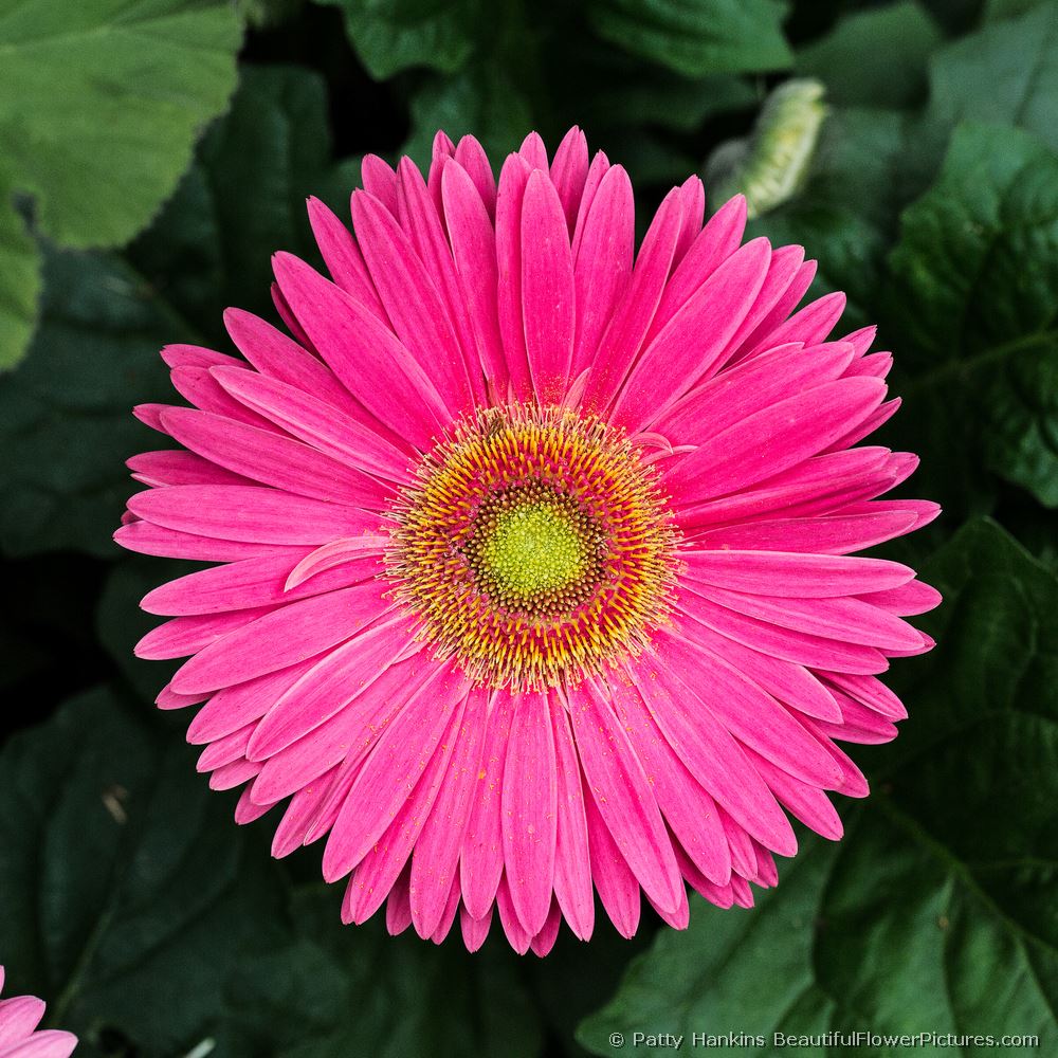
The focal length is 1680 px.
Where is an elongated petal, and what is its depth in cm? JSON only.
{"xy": [530, 810], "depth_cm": 20.3}
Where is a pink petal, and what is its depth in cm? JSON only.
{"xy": [447, 821], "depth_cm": 20.1}
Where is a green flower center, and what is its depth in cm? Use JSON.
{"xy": [534, 550], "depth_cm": 22.2}
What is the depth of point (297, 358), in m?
0.188
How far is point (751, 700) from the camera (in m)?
0.201
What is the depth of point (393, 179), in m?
0.187
